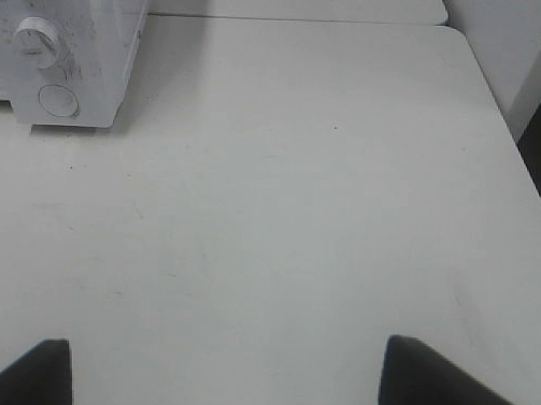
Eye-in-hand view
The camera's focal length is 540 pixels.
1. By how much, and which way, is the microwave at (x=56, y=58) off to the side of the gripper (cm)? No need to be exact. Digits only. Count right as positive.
-13
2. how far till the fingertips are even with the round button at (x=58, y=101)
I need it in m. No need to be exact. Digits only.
0.41
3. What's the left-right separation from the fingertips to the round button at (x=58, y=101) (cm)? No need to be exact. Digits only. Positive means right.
-15
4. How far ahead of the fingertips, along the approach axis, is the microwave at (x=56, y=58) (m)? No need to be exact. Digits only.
0.37
